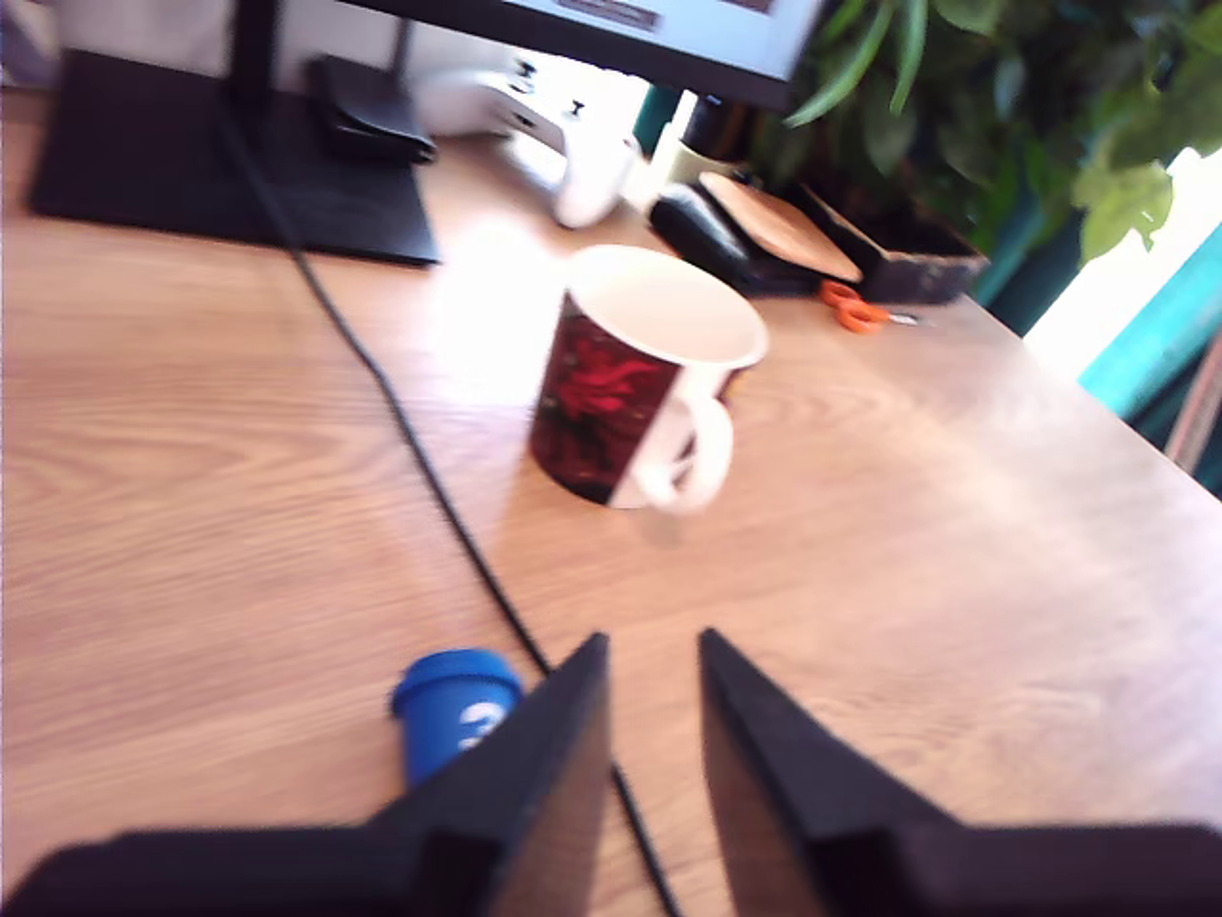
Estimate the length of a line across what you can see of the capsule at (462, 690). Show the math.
True span ≈ 3.2 cm
Opposite edges: (403, 732), (505, 661)
Span in the image = √((505 - 403)² + (732 - 661)²) = 124 px
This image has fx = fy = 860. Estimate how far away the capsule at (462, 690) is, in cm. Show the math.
Depth = focal length × true span / span in the image = 860 × 3.2 / 124 = 22.2 cm
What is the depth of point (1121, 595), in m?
0.446
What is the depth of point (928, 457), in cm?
48.7
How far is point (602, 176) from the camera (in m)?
0.543
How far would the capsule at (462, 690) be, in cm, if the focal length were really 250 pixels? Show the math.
Depth = focal length × true span / span in the image = 250 × 3.2 / 124 = 6.5 cm
